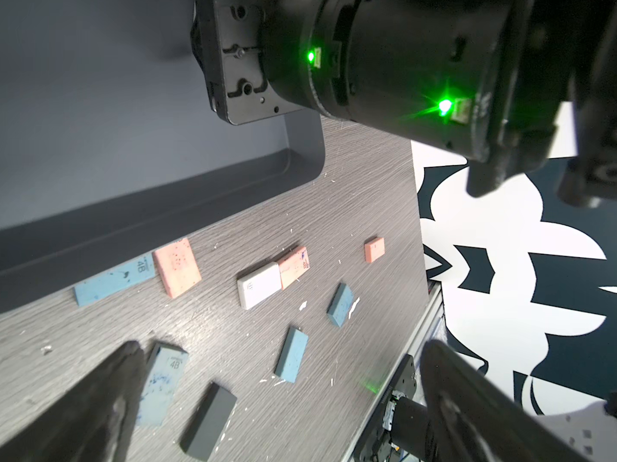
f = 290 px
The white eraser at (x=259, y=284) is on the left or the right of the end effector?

left

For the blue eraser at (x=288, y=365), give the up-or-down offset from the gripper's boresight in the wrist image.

down 187 millimeters

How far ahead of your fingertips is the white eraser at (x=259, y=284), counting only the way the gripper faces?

139 millimeters

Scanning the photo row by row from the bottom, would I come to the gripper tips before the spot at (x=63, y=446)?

no

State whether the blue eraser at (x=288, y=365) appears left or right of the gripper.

right

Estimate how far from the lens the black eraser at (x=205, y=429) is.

221 millimeters

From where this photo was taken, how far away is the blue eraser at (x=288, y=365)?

291 millimeters

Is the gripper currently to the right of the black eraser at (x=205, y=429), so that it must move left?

yes

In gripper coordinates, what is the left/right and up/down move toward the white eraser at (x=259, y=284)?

left 16 millimeters, down 100 millimeters

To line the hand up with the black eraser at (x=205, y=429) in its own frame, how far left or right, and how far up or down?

left 55 millimeters, down 162 millimeters

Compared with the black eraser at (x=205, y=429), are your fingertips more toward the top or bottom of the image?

top

